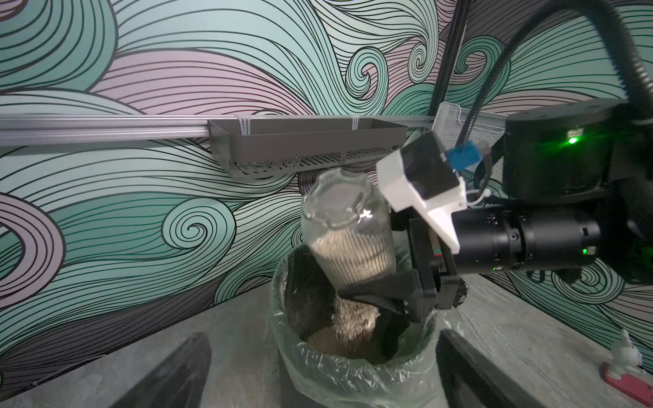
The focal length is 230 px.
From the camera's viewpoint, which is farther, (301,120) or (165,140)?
(301,120)

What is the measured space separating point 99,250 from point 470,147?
1.800 ft

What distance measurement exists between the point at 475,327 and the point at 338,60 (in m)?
0.663

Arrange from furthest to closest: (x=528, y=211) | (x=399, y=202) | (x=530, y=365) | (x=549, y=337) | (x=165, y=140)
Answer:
1. (x=549, y=337)
2. (x=530, y=365)
3. (x=165, y=140)
4. (x=528, y=211)
5. (x=399, y=202)

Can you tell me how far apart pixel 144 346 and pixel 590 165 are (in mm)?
662

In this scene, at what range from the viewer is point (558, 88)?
55.3cm

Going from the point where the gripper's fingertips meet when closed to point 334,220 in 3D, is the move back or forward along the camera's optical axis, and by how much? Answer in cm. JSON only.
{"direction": "forward", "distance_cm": 8.5}

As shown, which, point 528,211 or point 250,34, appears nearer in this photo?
point 528,211

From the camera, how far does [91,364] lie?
0.409m

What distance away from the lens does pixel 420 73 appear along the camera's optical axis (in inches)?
26.90

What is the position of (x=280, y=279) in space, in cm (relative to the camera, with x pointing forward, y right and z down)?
(29.1, -5.3, 8.5)

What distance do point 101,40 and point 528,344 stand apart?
0.926 metres

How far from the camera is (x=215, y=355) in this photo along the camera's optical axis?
0.441 metres

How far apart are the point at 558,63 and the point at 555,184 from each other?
624 mm

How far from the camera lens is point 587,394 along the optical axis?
43.6 cm

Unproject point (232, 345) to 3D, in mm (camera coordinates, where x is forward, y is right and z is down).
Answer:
(460, -181, 258)

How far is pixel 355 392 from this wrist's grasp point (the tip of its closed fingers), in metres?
0.147

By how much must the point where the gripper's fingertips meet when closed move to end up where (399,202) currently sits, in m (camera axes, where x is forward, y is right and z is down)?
(0.072, 0.056, -0.054)

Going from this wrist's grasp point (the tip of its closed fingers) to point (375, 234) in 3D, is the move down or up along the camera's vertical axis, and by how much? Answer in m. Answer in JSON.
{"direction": "up", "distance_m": 0.030}

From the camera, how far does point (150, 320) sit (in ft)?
1.597

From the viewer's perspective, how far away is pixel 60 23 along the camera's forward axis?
27.7cm

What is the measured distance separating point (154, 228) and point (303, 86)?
396mm

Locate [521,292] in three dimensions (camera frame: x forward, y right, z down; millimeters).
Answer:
(700, 610, 241)

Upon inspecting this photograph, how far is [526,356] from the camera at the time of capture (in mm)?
490

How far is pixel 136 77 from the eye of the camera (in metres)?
0.334

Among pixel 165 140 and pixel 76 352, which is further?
pixel 76 352

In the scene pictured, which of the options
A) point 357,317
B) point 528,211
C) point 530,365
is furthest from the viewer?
point 530,365
